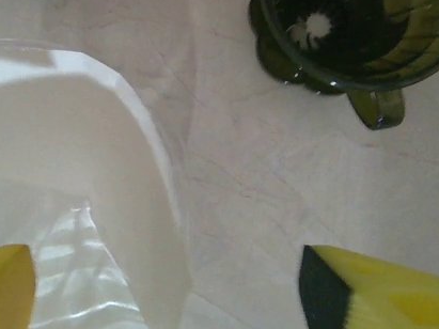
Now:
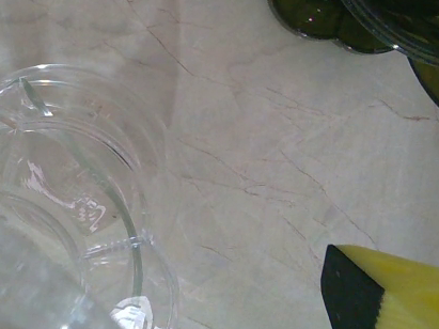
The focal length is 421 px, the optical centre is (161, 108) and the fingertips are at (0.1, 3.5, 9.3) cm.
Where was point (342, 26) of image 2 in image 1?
[308, 75]
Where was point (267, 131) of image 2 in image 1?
[257, 149]
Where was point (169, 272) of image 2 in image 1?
[182, 254]
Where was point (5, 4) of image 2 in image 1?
[82, 54]
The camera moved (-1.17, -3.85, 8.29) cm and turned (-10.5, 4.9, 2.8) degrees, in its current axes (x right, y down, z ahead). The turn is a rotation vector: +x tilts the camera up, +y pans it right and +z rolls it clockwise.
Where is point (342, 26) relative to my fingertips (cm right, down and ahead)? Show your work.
Same point in image 1: (308, 75)
Lens distortion: small
Without the rotation = (308, 75) rotated by (10.5, -4.9, -2.8) degrees = (269, -9)
Shift in x = 269 - 342 = -73 px
Pixels from centre = 269 - 161 = 108 px
Depth = (focal length * move right - pixels from centre * move ahead) / shift = (421 * (-1.17) - 108 * 8.29) / (-73) = (-492.57 - 895.32) / (-73) = -1387.89 / (-73) = 19.0 cm
Right of the camera = (x - centre x) * depth / focal length = (342 - 161) * 19.0 / 421 = 8.2 cm
Down from the camera = (y - centre y) * depth / focal length = (26 - 108) * 19.0 / 421 = -3.7 cm
Offset = (right, down, depth) - fingertips = (8.2, -3.7, 19.0) - (0.1, 3.5, 9.3) = (8.1, -7.2, 9.7) cm
Is that point where the fingertips would close? no
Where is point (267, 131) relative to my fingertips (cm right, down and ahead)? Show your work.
Same point in image 1: (257, 149)
Lens distortion: small
Without the rotation = (257, 149) rotated by (10.5, -4.9, -2.8) degrees = (220, 68)
Shift in y = 68 - 131 = -63 px
Pixels from centre = 68 - 108 = -40 px
Depth = (focal length * move down - pixels from centre * move ahead) / shift = (421 * (-3.85) - (-40) * 8.29) / (-63) = (-1620.85 - (-331.6)) / (-63) = -1289.25 / (-63) = 20.5 cm
Right of the camera = (x - centre x) * depth / focal length = (267 - 161) * 20.5 / 421 = 5.2 cm
Down from the camera = (y - centre y) * depth / focal length = (131 - 108) * 20.5 / 421 = 1.1 cm
Offset = (right, down, depth) - fingertips = (5.2, 1.1, 20.5) - (0.1, 3.5, 9.3) = (5.1, -2.4, 11.2) cm
Is that point where the fingertips would close? no
